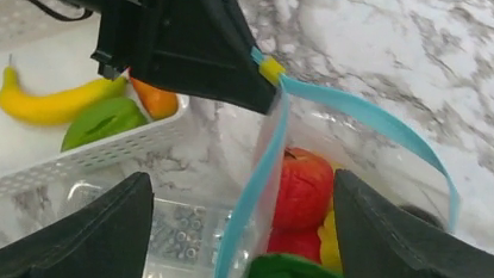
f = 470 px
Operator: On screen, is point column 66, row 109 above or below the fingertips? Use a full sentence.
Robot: In the camera image, point column 66, row 109 is above the fingertips.
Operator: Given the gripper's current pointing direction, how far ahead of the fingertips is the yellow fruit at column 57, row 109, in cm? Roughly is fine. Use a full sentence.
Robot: Counting only the direction the gripper points, the yellow fruit at column 57, row 109 is ahead of the jaw tips by 26 cm.
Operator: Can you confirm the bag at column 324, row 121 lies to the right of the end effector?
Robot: Yes
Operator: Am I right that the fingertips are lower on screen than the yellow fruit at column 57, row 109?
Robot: Yes.
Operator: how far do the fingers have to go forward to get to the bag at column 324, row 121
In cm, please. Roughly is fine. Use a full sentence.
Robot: Along the tool axis, the bag at column 324, row 121 sits beyond the tool tip by 24 cm.
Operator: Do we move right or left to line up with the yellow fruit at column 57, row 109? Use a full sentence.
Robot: In the photo, the yellow fruit at column 57, row 109 is found to the left of the gripper.
